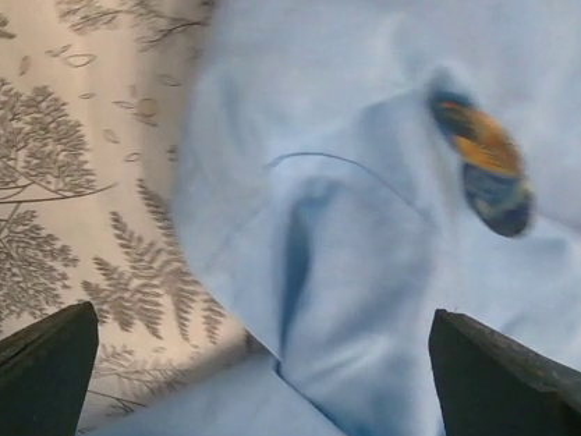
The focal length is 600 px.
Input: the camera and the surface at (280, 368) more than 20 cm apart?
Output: yes
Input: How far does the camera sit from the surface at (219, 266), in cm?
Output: ~23.7 cm
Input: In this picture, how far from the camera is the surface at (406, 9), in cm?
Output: ~24.1 cm
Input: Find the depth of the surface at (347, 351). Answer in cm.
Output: ~25.9 cm
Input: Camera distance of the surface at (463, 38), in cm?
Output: ~27.8 cm
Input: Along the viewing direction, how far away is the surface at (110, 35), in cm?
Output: ~24.0 cm
